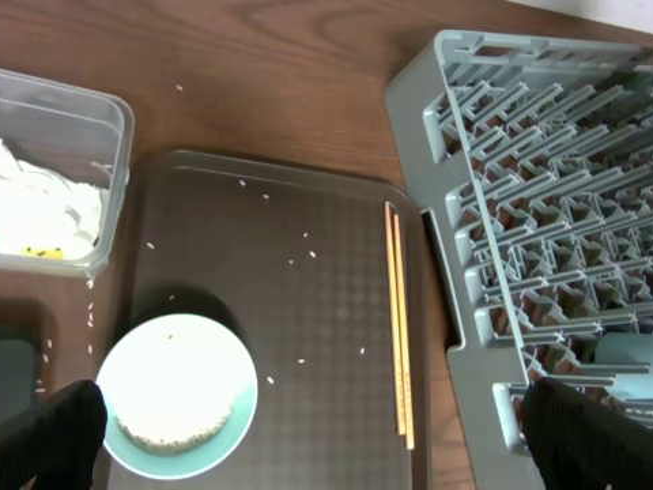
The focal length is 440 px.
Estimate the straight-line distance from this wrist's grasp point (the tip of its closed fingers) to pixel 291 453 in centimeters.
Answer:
33.7

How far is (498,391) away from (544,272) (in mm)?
187

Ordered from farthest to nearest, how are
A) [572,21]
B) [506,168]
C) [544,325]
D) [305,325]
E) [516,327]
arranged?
1. [572,21]
2. [506,168]
3. [544,325]
4. [305,325]
5. [516,327]

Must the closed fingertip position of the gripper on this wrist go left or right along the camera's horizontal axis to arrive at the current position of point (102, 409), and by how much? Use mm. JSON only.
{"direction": "left", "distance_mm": 46}

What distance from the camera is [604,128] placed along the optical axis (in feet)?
1.737

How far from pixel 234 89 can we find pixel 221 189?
118 millimetres

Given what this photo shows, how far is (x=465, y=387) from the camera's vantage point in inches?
17.72

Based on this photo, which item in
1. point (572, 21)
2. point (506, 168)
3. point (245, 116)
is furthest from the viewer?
point (572, 21)

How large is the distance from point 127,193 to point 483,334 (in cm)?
35.9

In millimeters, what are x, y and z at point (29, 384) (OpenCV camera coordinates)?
(-234, 110, 338)

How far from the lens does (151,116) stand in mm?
430

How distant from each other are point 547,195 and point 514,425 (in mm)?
291

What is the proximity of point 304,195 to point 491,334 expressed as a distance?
230mm

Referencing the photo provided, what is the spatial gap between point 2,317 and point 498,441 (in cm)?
44.7

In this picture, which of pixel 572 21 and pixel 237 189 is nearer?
pixel 237 189

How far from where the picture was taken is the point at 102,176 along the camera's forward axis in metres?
0.394

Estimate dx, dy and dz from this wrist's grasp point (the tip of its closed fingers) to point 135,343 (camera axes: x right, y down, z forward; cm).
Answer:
(-15.1, 4.6, 25.6)

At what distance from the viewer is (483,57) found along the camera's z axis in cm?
51.0

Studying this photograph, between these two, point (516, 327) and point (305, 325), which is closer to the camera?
point (516, 327)

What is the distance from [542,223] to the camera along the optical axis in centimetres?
56.6

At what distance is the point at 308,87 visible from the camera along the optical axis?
501 millimetres

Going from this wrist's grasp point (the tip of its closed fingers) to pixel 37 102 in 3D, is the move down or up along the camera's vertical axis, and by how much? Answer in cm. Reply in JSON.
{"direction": "up", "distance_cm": 14.0}

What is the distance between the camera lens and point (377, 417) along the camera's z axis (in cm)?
42.9

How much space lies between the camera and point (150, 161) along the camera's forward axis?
1.359ft

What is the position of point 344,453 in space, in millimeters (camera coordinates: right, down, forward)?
(17, 194, 410)

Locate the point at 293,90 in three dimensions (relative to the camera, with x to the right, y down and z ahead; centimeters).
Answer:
(-3.8, -17.3, 49.3)

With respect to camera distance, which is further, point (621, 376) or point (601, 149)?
point (601, 149)
